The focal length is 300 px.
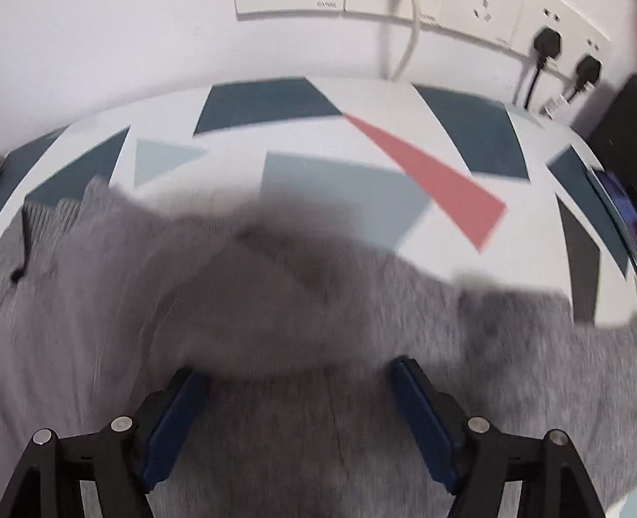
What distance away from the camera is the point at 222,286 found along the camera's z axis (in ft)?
0.427

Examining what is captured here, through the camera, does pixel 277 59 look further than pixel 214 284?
Yes

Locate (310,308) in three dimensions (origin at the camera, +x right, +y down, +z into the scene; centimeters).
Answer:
(-0.3, 2.1, 12.7)

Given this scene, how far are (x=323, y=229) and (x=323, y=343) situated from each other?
2.30 inches

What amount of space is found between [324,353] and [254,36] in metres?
0.237

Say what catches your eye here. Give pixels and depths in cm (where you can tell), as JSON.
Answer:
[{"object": "pink wedge", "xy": [431, 178]}, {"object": "desk", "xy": [402, 105]}, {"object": "knit", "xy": [274, 297], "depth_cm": 12.9}, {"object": "white cable", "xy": [414, 30]}]

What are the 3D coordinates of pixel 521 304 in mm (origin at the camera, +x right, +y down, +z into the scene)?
(101, 21, 124)

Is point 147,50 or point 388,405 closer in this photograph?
point 388,405

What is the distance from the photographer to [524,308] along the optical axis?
4.84 inches

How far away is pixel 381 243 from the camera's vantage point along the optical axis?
145 millimetres

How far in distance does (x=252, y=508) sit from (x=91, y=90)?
33.1cm

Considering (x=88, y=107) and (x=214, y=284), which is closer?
(x=214, y=284)

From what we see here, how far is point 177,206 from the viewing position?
0.513 feet

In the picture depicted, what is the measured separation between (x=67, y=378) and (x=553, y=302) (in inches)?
10.00

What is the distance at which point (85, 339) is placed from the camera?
11.4 cm

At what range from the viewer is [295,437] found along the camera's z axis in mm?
100

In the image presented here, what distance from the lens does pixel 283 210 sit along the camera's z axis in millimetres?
157

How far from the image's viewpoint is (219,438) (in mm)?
98
